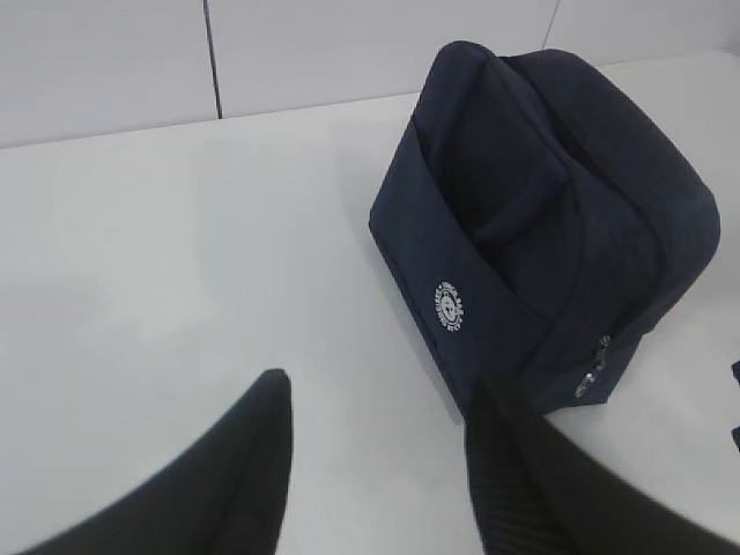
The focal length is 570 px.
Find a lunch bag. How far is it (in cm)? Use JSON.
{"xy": [544, 221], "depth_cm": 32.1}
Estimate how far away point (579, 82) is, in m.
0.39
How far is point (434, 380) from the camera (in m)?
0.44
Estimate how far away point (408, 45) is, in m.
0.66
